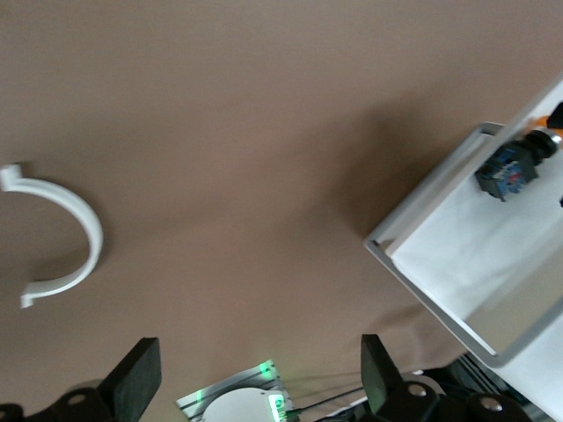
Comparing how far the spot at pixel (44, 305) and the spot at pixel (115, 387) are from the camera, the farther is the spot at pixel (44, 305).
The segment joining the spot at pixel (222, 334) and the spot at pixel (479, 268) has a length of 419 mm.
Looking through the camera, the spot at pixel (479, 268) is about 388 mm away.
